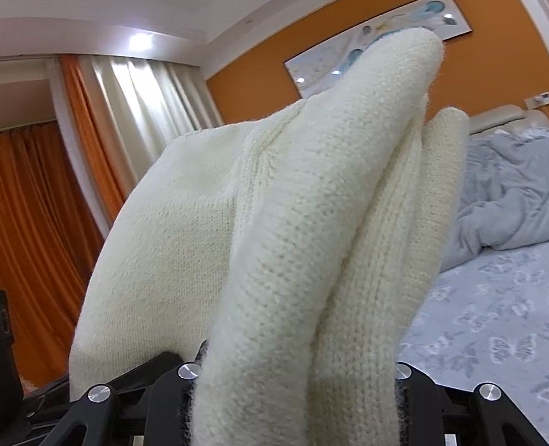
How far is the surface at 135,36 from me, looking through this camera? About 1.70 m.
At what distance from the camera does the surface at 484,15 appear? About 1.49 m.
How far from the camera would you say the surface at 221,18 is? About 2.15 m.
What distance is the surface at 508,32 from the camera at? About 1.44 m.
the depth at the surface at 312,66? About 2.21 m.
